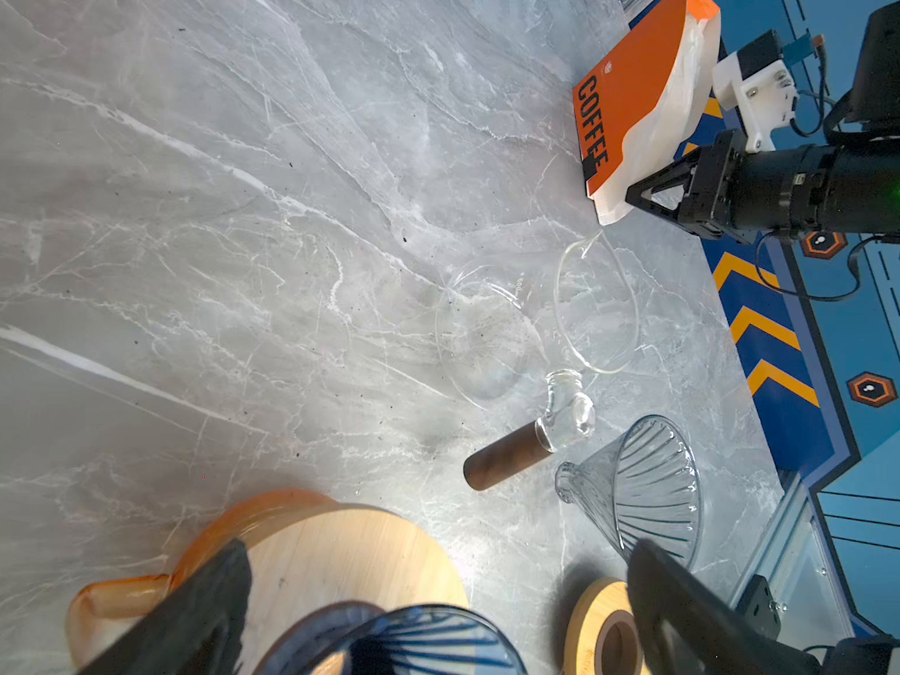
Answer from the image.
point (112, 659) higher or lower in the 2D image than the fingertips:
Lower.
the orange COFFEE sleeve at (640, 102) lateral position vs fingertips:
Right 194 mm.
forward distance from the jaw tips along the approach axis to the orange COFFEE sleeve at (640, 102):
360 mm.
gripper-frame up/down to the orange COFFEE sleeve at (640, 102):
Up 111 mm.
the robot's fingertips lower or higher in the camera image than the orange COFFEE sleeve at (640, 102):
Lower.
